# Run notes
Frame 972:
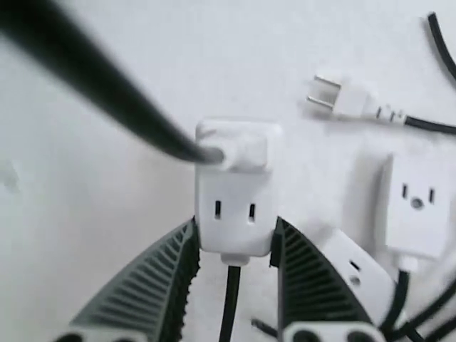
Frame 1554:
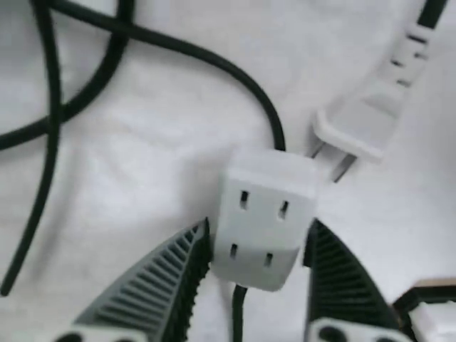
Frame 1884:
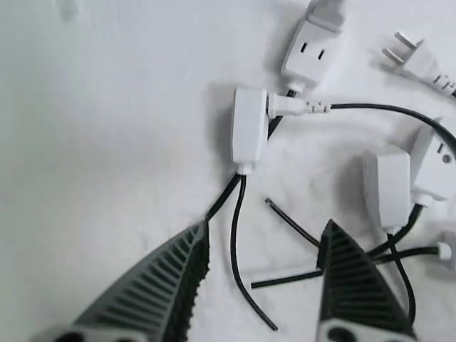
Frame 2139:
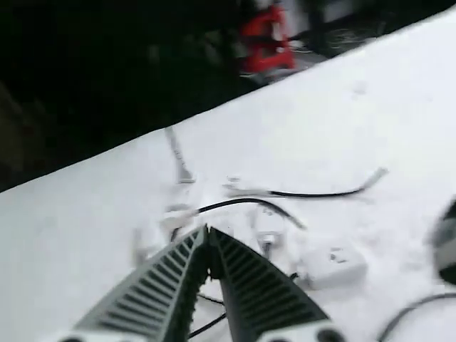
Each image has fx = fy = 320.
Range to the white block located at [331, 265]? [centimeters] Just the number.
26
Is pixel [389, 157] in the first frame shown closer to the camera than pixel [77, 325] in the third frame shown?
No.
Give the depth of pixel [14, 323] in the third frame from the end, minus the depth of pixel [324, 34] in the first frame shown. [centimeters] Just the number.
-5
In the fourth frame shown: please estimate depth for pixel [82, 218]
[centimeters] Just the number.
40
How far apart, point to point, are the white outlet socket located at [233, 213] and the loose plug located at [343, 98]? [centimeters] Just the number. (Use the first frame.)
10
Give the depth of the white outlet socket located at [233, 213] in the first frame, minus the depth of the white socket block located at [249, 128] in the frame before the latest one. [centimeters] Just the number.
-8
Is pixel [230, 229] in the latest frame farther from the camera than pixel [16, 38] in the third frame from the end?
Yes.
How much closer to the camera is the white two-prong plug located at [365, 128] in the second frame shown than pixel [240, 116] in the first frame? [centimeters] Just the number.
10
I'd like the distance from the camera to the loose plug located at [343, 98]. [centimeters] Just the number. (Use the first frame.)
18
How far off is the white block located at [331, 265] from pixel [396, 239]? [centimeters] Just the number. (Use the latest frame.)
7
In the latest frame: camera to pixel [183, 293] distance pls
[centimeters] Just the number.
9
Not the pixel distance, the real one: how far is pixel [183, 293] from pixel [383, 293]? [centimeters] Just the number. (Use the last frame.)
22
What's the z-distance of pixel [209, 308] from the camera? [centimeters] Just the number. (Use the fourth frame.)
28
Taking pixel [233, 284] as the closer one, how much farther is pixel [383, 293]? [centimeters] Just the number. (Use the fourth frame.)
15
